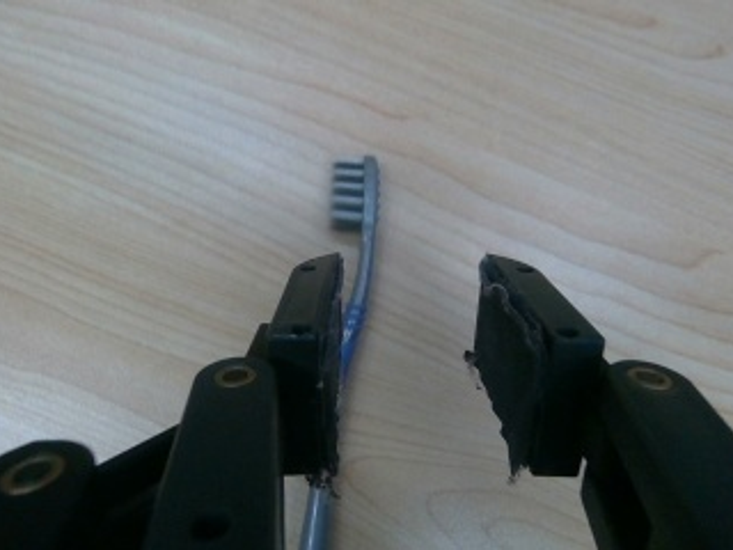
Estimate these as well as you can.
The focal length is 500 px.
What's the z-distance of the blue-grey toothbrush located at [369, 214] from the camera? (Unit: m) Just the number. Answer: 0.176
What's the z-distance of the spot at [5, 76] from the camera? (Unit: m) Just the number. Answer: 0.186
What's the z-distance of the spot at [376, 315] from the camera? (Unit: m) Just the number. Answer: 0.180
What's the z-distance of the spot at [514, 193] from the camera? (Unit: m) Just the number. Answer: 0.197
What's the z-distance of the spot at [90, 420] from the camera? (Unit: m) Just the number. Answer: 0.161
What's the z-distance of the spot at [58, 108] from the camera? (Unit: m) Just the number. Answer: 0.185
